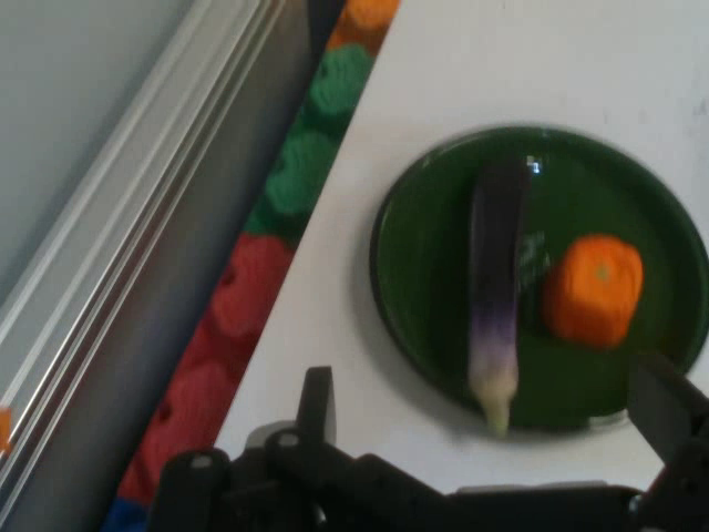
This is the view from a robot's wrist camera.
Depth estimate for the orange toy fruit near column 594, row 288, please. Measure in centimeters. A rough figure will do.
42 centimeters
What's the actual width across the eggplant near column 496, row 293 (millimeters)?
30 millimeters
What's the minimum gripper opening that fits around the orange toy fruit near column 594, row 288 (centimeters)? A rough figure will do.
6 centimeters
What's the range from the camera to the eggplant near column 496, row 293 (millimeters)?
419 millimeters
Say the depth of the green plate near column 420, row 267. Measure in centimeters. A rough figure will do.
47 centimeters
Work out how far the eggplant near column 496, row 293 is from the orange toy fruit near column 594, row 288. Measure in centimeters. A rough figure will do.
6 centimeters
